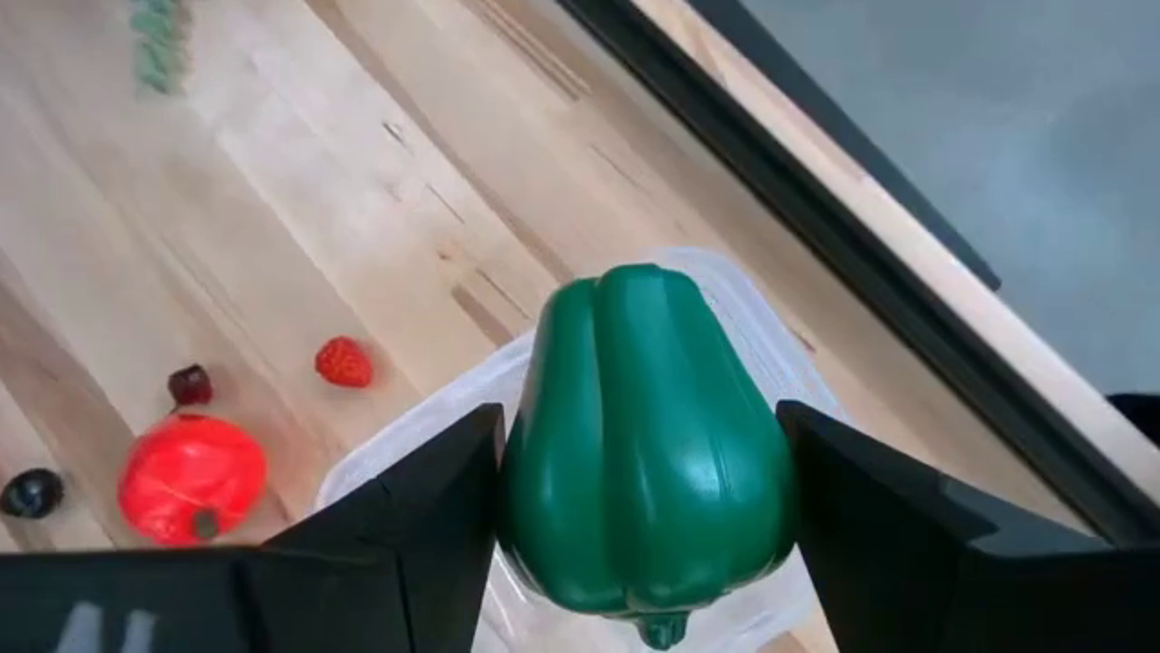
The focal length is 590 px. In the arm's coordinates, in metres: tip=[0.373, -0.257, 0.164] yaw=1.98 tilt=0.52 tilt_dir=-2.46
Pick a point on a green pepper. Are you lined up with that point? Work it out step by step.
Green pepper: pixel (646, 501)
Going straight down, the gripper lands at: (648, 427)
Gap right in the picture ≈ 0.002 m
Gap up in the picture ≈ -0.008 m
Picture right, in the arm's axes = (cos(yaw), sin(yaw)) = (cos(1.98), sin(1.98)) = (-0.398, 0.917)
Picture up, in the arm's axes = (-sin(yaw), cos(yaw)) = (-0.917, -0.398)
Move = gap right × picture right + gap up × picture up = 0.002 × (-0.398, 0.917) + (-0.008) × (-0.917, -0.398) = (0.007, 0.005) m
New position = tip + move = (0.373, -0.257) + (0.007, 0.005) = (0.380, -0.252) m
Length of the move = √(0.007² + 0.005²) = 0.009 m
Lined up (within 0.02 m)? 0.009 < 0.02, so yes
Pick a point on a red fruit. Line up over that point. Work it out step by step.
Red fruit: pixel (345, 365)
Going straight down, the gripper lands at: (648, 427)
Gap right in the picture ≈ -0.154 m
Gap up in the picture ≈ 0.024 m
Picture right, in the arm's axes = (cos(yaw), sin(yaw)) = (cos(1.98), sin(1.98)) = (-0.398, 0.917)
Picture up, in the arm's axes = (-sin(yaw), cos(yaw)) = (-0.917, -0.398)
Move = gap right × picture right + gap up × picture up = -0.154 × (-0.398, 0.917) + 0.024 × (-0.917, -0.398) = (0.039, -0.151) m
New position = tip + move = (0.373, -0.257) + (0.039, -0.151) = (0.412, -0.408) m
Length of the move = √(0.039² + (-0.151)²) = 0.156 m
Lined up to begin with (within 0.02 m)? 0.156 ≥ 0.02, so no
